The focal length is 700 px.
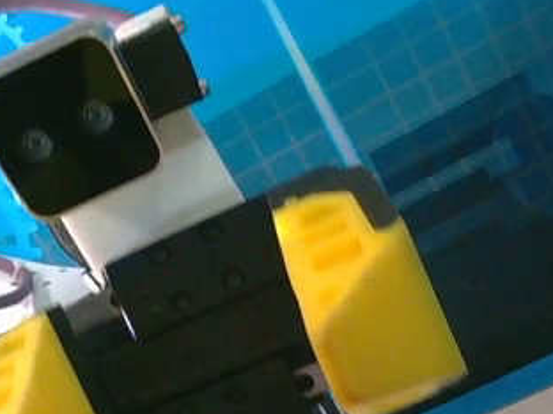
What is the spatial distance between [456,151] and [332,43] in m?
0.172

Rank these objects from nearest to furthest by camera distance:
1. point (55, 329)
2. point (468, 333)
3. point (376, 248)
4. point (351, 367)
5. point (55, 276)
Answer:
point (351, 367)
point (376, 248)
point (55, 329)
point (55, 276)
point (468, 333)

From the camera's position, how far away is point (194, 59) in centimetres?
72.8

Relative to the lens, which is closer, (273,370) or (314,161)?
(273,370)

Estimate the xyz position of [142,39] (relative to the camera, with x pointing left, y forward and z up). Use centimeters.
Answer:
(3.5, 18.1, 4.3)

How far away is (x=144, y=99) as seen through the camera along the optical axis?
18.8cm

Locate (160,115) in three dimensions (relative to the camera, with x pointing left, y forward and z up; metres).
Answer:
(0.032, 0.191, 0.025)

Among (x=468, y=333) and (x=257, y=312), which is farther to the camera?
(x=468, y=333)

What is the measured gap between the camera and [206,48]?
72.6cm

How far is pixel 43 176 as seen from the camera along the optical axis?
0.188 metres

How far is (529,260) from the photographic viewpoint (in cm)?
77.7

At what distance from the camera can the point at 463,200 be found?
762 millimetres

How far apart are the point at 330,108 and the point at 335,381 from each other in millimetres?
639

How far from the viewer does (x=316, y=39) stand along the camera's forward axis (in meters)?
0.728

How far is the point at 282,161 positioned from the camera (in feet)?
2.455

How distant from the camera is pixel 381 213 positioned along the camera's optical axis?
0.154 metres

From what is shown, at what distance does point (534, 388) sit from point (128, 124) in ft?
2.231

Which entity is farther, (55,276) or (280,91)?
(280,91)

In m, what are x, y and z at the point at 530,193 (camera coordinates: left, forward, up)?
(-0.269, 0.763, 0.013)

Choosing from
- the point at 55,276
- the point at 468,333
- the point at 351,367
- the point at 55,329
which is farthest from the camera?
the point at 468,333

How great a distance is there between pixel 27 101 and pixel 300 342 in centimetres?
9.8

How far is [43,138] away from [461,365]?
12.1 centimetres
